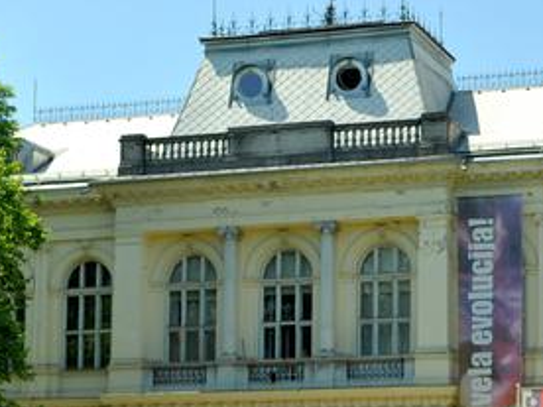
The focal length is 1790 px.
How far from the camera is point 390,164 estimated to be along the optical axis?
40197mm

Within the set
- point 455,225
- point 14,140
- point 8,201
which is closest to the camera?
point 8,201

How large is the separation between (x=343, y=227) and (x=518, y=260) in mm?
4262

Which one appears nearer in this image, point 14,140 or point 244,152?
point 14,140

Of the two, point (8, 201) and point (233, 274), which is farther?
point (233, 274)

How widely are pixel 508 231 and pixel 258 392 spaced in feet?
22.5

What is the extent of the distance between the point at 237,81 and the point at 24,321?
7.94 metres

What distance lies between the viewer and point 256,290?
138 feet

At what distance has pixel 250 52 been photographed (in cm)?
4486

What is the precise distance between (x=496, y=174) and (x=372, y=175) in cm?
281

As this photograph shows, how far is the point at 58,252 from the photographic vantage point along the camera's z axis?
4470 centimetres

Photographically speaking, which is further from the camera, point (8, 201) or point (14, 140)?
point (14, 140)

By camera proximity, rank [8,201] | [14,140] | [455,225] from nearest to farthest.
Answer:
1. [8,201]
2. [14,140]
3. [455,225]

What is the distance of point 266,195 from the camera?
137ft

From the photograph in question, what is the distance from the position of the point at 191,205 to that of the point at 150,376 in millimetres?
4170

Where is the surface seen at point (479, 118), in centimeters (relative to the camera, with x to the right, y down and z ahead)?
(499, -204, 4294)

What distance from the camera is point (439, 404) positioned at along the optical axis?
39595 mm

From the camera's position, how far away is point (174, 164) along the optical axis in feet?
140

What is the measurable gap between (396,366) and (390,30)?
851 centimetres

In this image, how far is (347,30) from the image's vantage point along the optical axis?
4385 centimetres

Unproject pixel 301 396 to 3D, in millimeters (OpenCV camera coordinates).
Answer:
(688, 4401, 40812)

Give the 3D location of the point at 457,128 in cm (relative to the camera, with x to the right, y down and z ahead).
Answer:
(433, -175, 4166)

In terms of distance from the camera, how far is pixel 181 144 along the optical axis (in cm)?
4313
